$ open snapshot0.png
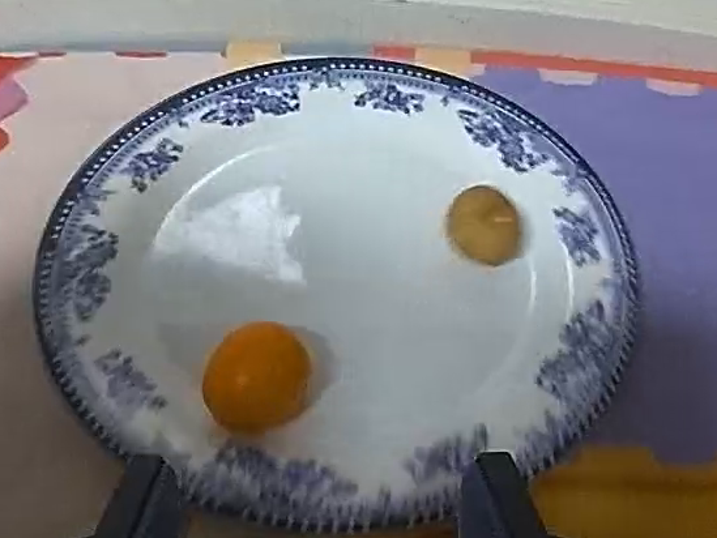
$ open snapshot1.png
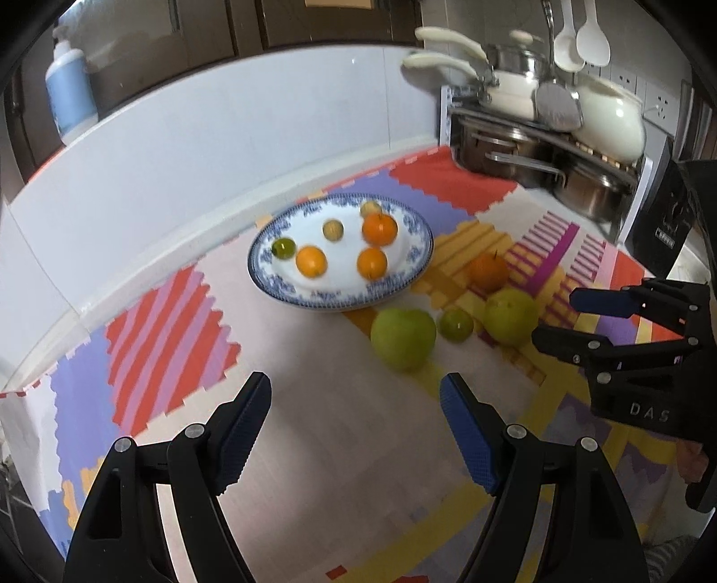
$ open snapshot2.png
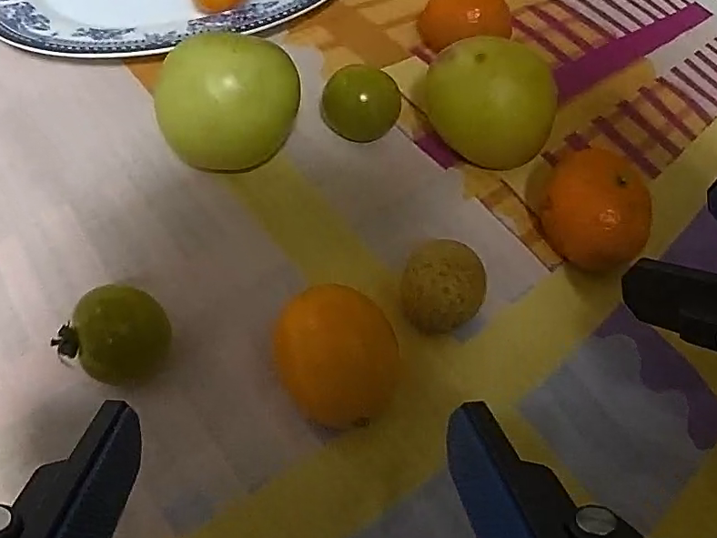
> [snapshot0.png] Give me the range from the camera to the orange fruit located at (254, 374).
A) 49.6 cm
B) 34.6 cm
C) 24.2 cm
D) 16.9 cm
C
